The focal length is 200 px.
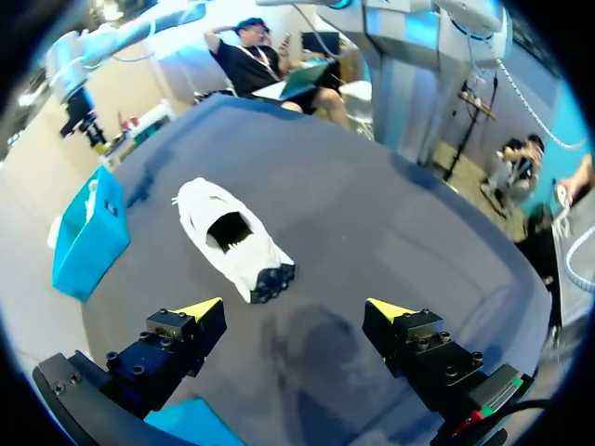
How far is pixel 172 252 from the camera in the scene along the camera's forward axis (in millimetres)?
347

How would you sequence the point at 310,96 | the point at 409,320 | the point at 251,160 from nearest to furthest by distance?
the point at 409,320 < the point at 251,160 < the point at 310,96

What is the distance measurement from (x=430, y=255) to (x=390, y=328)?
279 mm

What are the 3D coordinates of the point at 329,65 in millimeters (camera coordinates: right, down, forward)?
(399, -1915, 1711)

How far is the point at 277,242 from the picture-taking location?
1.089 feet

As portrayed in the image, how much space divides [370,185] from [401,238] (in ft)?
0.418

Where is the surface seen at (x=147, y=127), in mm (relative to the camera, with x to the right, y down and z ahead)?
(-1320, -888, 1204)

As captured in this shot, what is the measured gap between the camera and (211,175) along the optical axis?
45.1cm

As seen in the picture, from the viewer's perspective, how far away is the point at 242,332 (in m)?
0.257

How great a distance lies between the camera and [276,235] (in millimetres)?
339

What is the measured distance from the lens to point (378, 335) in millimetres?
86

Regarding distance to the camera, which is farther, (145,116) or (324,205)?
(145,116)

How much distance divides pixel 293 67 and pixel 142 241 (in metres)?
1.732

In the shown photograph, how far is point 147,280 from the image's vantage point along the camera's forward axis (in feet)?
1.042

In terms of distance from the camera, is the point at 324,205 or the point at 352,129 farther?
the point at 352,129

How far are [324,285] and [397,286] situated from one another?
4.53 inches

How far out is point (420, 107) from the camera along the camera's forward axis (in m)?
0.495

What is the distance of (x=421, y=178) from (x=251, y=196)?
37.9cm

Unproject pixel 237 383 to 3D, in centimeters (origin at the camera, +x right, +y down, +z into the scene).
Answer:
(-8.6, 22.9, 21.3)

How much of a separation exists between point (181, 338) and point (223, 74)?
2.335 meters

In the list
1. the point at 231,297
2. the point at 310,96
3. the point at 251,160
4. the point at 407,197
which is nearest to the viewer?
the point at 231,297

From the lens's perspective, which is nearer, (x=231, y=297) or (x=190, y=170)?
(x=231, y=297)

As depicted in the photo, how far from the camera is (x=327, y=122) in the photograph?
0.514m
